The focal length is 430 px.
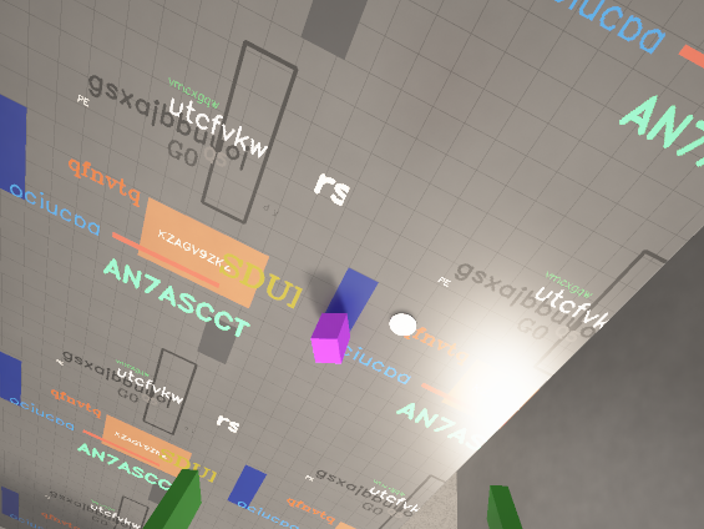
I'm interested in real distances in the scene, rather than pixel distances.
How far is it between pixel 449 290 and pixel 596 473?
1.941ft

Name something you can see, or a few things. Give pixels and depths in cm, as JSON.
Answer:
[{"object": "block", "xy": [330, 338], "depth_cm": 32.4}, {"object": "coin", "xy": [403, 323], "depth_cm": 34.2}]

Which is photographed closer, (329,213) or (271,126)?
(271,126)

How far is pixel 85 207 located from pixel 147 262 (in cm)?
6.4

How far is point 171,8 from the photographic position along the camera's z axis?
0.870 ft

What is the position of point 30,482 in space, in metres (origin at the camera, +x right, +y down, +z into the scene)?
(-0.434, 0.293, 0.601)

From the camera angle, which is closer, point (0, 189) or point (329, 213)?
point (329, 213)

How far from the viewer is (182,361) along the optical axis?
0.420m

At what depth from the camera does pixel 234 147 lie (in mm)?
301

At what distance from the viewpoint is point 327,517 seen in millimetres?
499

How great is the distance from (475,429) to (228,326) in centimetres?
23.9

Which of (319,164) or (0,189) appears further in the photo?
(0,189)

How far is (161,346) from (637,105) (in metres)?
0.421

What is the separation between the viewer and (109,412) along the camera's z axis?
1.592 ft

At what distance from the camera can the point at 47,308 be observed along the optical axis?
42.3 centimetres

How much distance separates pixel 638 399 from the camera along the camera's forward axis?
68.0cm

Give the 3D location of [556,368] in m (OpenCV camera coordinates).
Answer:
(0.161, 0.082, 0.335)

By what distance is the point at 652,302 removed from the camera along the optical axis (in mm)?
746
